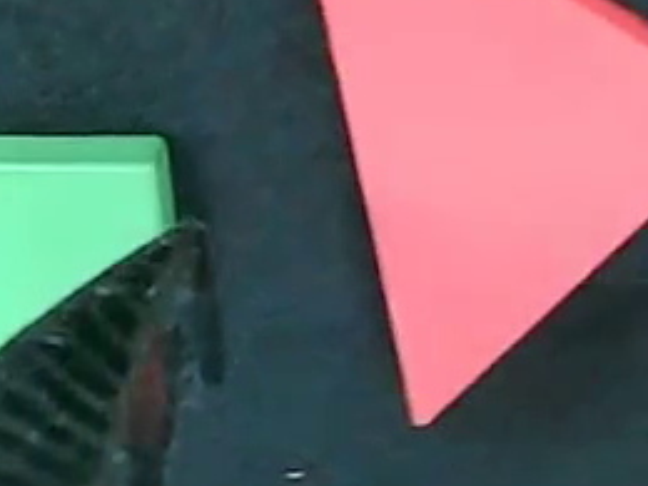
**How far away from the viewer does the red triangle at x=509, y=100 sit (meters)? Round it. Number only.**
0.14

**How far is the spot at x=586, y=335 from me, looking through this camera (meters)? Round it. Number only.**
0.17

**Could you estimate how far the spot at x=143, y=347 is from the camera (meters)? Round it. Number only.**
0.11

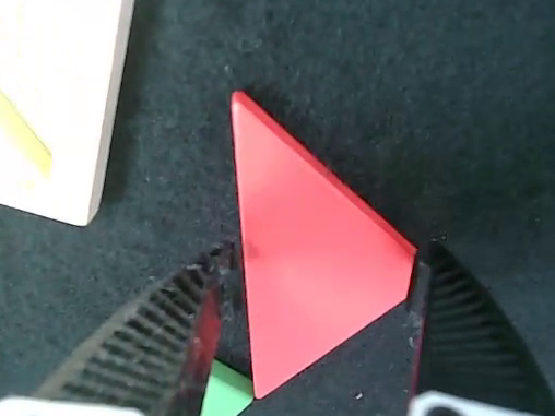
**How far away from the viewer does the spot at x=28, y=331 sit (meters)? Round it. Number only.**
0.16

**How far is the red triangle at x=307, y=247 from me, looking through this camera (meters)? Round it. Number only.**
0.13

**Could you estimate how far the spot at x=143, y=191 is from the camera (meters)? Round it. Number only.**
0.13

